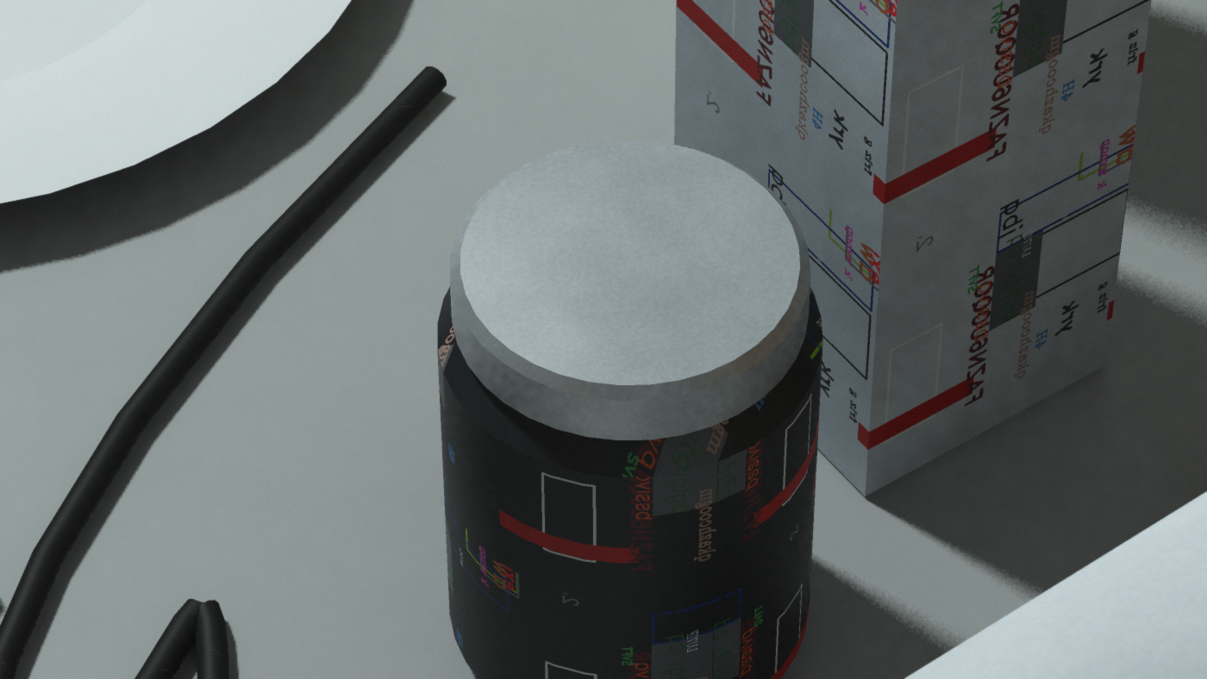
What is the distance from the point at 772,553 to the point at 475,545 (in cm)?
5.8

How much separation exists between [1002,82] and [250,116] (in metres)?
0.216

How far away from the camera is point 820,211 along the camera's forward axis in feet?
2.822

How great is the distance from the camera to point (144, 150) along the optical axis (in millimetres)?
952

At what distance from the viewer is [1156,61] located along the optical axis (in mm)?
992

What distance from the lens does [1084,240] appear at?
2.915ft

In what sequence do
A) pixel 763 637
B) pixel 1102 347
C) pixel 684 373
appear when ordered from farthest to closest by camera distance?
pixel 1102 347
pixel 763 637
pixel 684 373

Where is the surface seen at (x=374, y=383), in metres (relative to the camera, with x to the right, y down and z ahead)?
(-0.050, 0.010, 0.924)

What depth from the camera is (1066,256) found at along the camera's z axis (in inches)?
34.97

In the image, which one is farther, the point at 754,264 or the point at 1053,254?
the point at 1053,254

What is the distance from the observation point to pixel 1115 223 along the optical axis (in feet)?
2.925

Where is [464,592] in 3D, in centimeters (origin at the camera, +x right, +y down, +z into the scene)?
(-2.8, 5.0, 84.6)

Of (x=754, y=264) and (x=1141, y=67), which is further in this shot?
(x=1141, y=67)

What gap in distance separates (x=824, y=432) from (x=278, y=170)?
149 mm

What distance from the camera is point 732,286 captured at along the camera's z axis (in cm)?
79.6

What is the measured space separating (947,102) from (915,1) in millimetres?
34

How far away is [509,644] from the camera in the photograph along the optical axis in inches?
33.09

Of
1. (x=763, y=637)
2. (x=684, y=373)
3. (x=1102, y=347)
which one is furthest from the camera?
(x=1102, y=347)

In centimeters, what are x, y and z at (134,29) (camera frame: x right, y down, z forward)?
(-10.9, -7.2, 99.2)

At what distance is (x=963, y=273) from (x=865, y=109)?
58mm

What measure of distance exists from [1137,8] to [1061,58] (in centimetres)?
1.9

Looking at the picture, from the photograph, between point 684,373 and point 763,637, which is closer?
point 684,373

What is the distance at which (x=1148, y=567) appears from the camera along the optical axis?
1.405 ft
